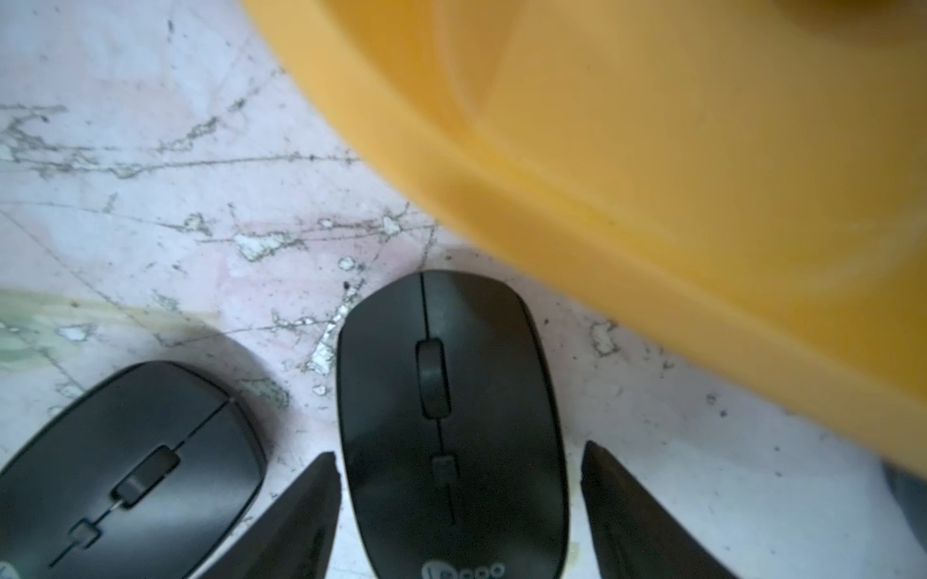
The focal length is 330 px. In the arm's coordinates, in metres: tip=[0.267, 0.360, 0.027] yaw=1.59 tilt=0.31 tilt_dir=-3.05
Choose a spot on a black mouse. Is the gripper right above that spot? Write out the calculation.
Black mouse: at (442, 391)
Going straight down, the gripper lands at: (460, 471)
Gap right in the image ≈ -0.004 m
Gap up in the image ≈ 0.026 m
Image right, in the arm's axes = (cos(yaw), sin(yaw)) = (cos(1.59), sin(1.59)) = (-0.019, 1.000)
Image up, in the arm's axes = (-sin(yaw), cos(yaw)) = (-1.000, -0.019)
Move = gap right × image right + gap up × image up = -0.004 × (-0.019, 1.000) + 0.026 × (-1.000, -0.019) = (-0.026, -0.004) m
Target = tip + move = (0.267, 0.360) + (-0.026, -0.004) = (0.241, 0.356) m
Length of the move = √((-0.026)² + (-0.004)²) = 0.026 m
Lined up (within 0.02 m)? 0.026 ≥ 0.02, so no
